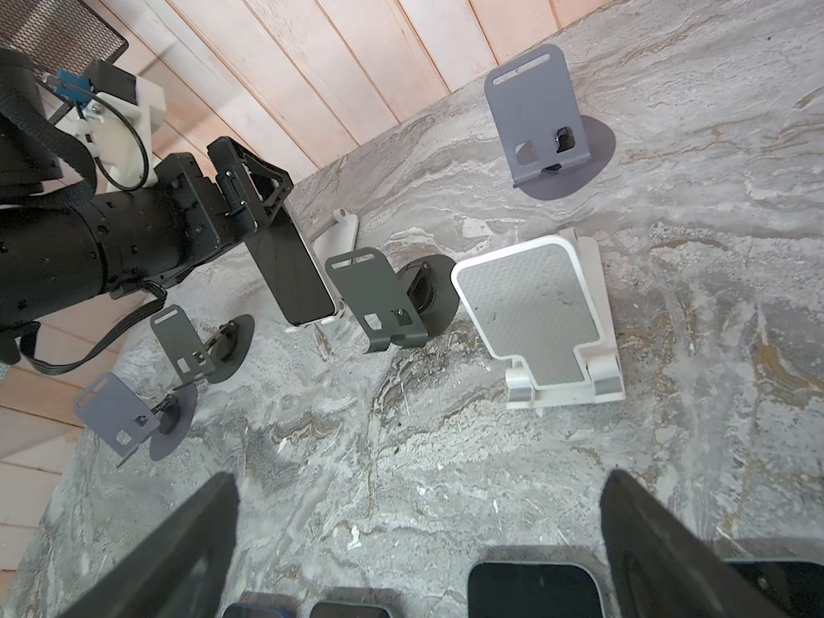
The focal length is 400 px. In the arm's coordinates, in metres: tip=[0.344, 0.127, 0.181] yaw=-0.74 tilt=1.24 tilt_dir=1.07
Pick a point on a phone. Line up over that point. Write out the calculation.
Phone: at (524, 597)
Where the gripper would land: (602, 559)
Offset right in the picture ~ -0.040 m
Offset up in the picture ~ -0.012 m
Picture right, in the arm's axes = (cos(yaw), sin(yaw)) = (cos(-0.74), sin(-0.74)) = (0.738, -0.674)
Picture up, in the arm's axes = (-sin(yaw), cos(yaw)) = (0.674, 0.738)
Move = offset right * picture right + offset up * picture up = -0.040 * (0.738, -0.674) + (-0.012) * (0.674, 0.738) = (-0.038, 0.018) m
New position = tip + move = (0.344, 0.127) + (-0.038, 0.018) = (0.306, 0.145) m
Distance to move = sqrt((-0.038)**2 + 0.018**2) = 0.042 m
Lined up to begin with (within 0.02 m)? 0.042 >= 0.02, so no
